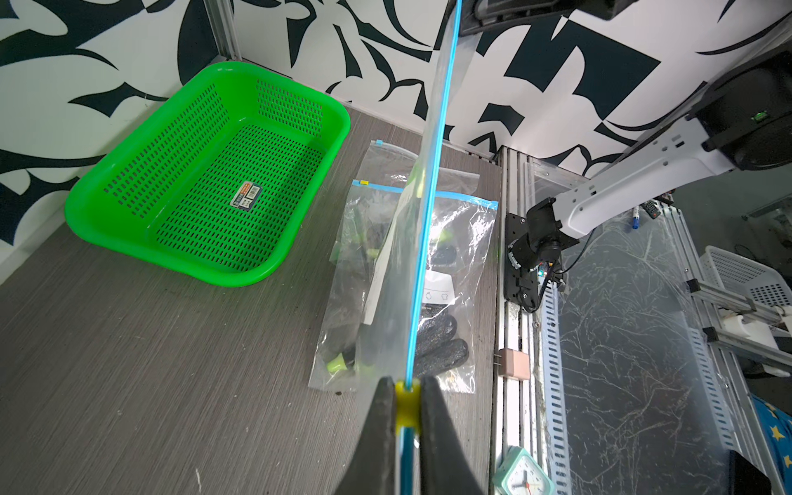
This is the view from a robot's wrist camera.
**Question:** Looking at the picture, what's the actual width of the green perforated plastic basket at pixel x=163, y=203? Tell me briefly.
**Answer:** The real width of the green perforated plastic basket at pixel x=163, y=203 is roughly 10.2 inches.

